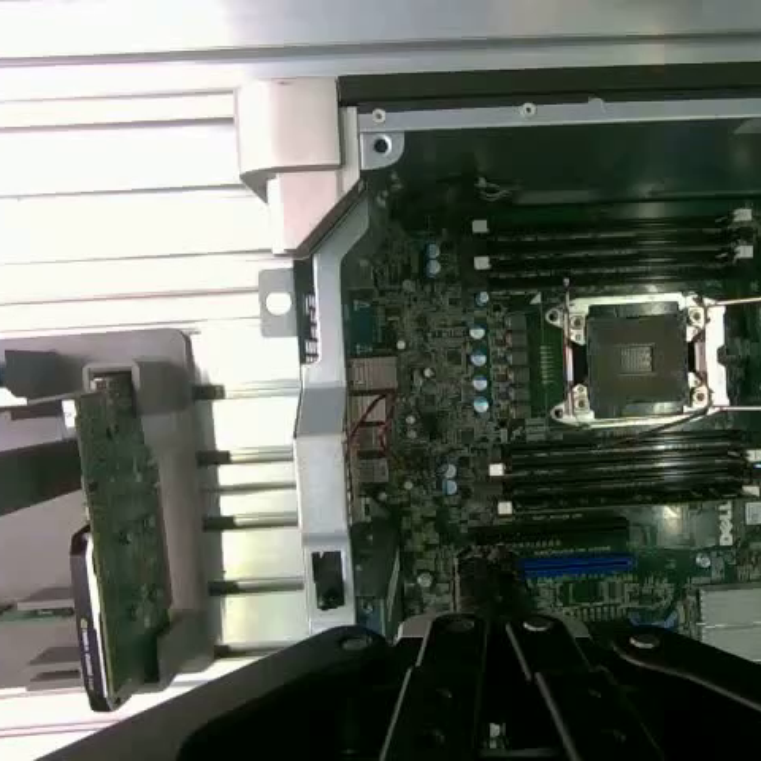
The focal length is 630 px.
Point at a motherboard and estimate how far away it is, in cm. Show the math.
Location: (611, 395)
Edge pixels: (606, 204), (609, 619)
Apparent span = √((609 - 606)² + (619 - 204)²) = 415 px
Physical span ≈ 24.2 cm
Distance from the camera = focal length × physical span / apparent span = 630 × 24.2 / 415 = 36.7 cm
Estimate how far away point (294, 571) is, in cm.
37.8
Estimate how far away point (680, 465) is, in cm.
36.2
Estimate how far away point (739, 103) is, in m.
0.211
